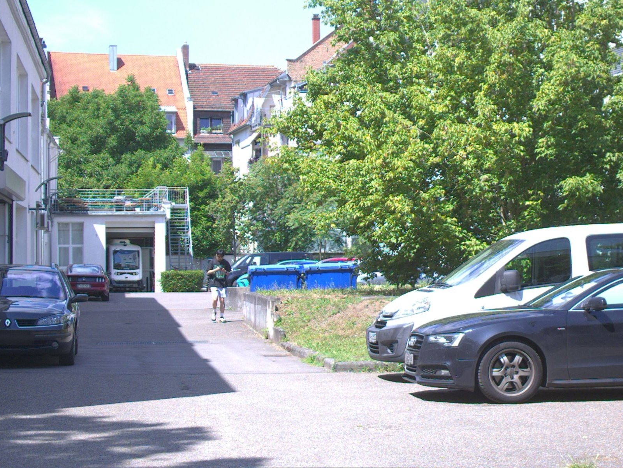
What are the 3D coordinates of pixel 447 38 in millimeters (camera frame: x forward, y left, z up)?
(29102, -2963, 4244)

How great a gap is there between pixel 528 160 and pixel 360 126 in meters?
4.74

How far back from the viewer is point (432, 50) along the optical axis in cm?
2660

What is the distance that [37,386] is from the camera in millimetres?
15923

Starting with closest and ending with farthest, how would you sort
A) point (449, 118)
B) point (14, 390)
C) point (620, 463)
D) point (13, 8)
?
point (620, 463)
point (14, 390)
point (449, 118)
point (13, 8)

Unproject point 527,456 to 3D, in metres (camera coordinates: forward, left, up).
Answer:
(9.65, -1.56, -1.60)

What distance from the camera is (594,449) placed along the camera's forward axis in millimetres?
10106

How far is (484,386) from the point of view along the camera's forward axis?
13173mm

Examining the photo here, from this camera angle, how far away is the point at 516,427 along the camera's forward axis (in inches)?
461

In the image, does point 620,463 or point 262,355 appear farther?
point 262,355

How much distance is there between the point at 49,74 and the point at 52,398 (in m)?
33.6

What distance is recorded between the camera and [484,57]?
25.3 meters

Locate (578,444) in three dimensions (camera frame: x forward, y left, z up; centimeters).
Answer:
(1036, -208, -162)

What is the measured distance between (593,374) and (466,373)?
49.8 inches

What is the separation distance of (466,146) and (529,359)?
10.7m

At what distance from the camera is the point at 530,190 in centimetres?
2525

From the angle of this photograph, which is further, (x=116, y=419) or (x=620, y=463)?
(x=116, y=419)

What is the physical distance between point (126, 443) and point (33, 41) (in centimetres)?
3012

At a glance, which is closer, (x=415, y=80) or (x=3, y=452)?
(x=3, y=452)

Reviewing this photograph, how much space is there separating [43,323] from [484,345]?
7.44 meters

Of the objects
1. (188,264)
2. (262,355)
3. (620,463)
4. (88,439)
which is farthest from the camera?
(188,264)

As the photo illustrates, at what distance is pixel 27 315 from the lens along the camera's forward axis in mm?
18245

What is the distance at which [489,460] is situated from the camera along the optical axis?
9.48m
